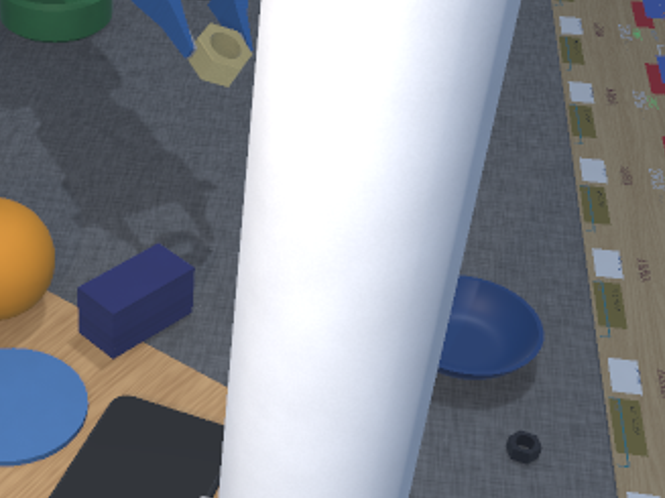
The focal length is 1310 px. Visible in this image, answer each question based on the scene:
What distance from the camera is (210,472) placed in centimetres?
69.6

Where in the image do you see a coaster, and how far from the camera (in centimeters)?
(7, 407), 72.0 centimeters

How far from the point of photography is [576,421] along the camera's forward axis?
0.773 metres

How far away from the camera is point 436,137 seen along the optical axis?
0.298m

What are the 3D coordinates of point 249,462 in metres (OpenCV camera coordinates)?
(-0.023, 0.061, 0.370)

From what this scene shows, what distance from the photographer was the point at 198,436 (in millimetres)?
716

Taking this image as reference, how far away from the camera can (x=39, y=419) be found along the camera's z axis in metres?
0.716

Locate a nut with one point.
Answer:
[220, 55]

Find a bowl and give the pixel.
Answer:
(489, 332)

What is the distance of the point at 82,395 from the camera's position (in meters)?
0.735

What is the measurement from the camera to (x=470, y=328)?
32.32 inches

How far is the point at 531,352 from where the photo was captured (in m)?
0.782
